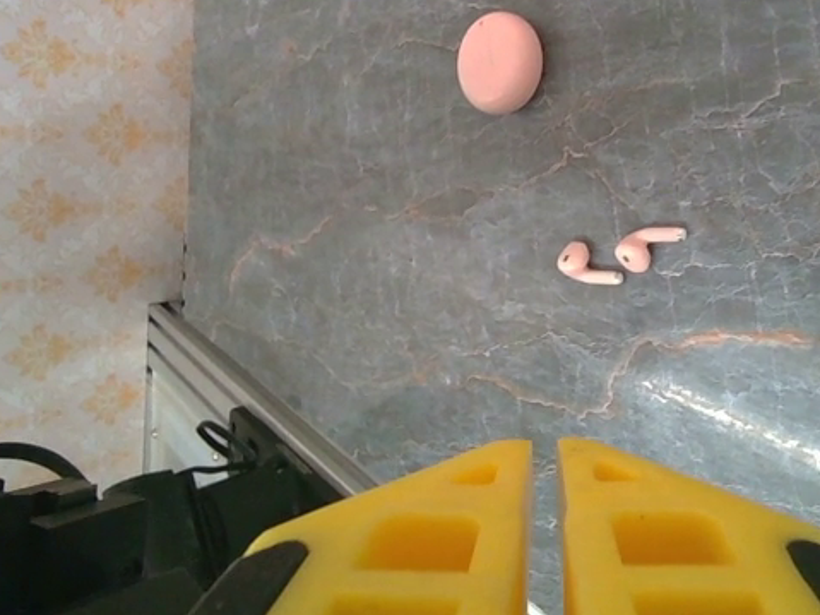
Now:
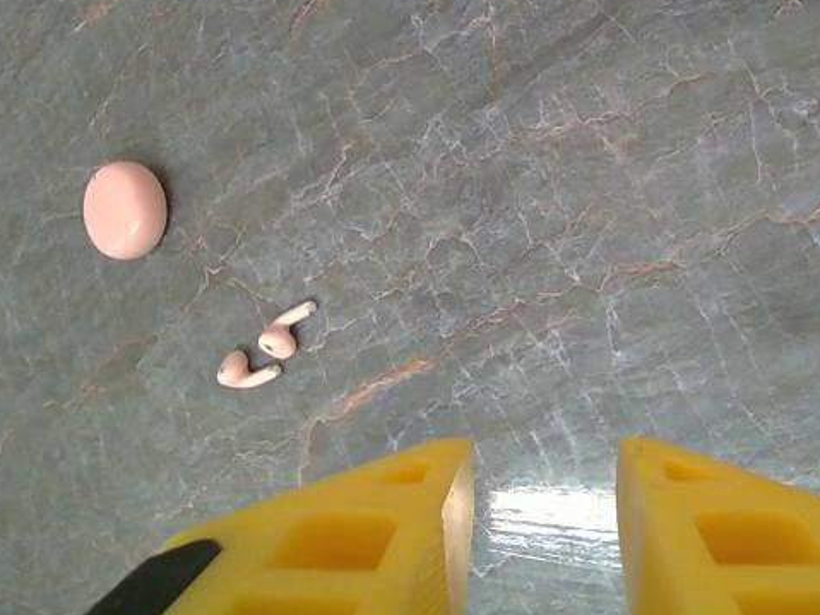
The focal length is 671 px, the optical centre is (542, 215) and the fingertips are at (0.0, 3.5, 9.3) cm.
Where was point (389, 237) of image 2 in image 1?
[805, 198]
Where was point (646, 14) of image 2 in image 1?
out of view
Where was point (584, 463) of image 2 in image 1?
out of view
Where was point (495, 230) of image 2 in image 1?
out of view
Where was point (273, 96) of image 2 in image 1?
out of view
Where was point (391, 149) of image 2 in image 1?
out of view
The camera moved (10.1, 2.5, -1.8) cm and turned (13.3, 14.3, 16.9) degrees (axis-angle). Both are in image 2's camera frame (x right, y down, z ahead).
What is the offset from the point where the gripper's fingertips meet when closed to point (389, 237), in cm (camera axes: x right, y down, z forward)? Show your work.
In image 1: (805, 198)
Lens distortion: small
Corrected for the turn = (805, 198) rotated by (-13.3, -14.3, -16.9) degrees = (636, 302)
Disparity in x = 636 - 389 = 247 px
Pixels from centre = 636 - 542 = 94 px
Depth = (focal length × move right - pixels from centre × move ahead) / disparity = (671 × 10.1 - 94 × (-1.8)) / 247 = (6777.1 - (-169.2)) / 247 = 6946.3 / 247 = 28.1 cm
Right of the camera = (x - centre x) × depth / focal length = (389 - 542) × 28.1 / 671 = -6.4 cm
Down from the camera = (y - centre y) × depth / focal length = (237 - 215) × 28.1 / 671 = 0.9 cm
From the fingertips = (right, down, depth) - fingertips = (-6.4, 0.9, 28.1) - (0.0, 3.5, 9.3) = (-6.4, -2.6, 18.8) cm
Between the fingers? no
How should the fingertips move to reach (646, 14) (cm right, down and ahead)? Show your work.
In image 1: out of view, so can't triangulate
Depth by eye ≈ 23.0 cm
Right of the camera = (x - centre x) × depth / focal length = (646 - 542) × 23.0 / 671 = 3.6 cm
Down from the camera = (y - centre y) × depth / focal length = (14 - 215) × 23.0 / 671 = -6.9 cm
From the fingertips = (right, down, depth) - fingertips = (3.6, -6.9, 23.0) - (0.0, 3.5, 9.3) = (3.6, -10.4, 13.7) cm
Between the fingers? no
